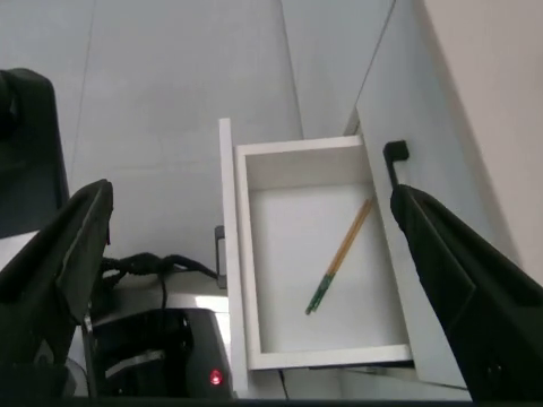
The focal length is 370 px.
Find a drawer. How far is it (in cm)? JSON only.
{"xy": [298, 182], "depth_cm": 65.3}
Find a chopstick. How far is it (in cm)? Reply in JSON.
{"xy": [353, 232], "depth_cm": 62.4}
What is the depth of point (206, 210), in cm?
110.3
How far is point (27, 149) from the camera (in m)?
0.39
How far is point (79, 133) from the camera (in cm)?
128.6
